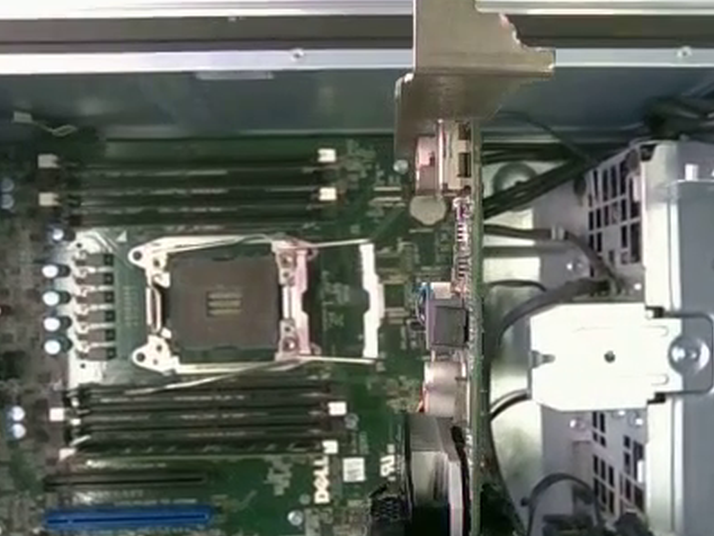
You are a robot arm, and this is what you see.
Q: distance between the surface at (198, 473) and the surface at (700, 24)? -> 32.3 cm
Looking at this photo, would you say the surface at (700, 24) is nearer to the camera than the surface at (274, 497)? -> yep
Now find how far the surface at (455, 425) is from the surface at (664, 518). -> 21.4 cm
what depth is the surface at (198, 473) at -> 39.1 cm
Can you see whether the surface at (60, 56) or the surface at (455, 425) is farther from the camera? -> the surface at (60, 56)
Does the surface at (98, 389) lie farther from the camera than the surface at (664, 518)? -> yep
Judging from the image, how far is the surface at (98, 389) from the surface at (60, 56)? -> 20.3 cm
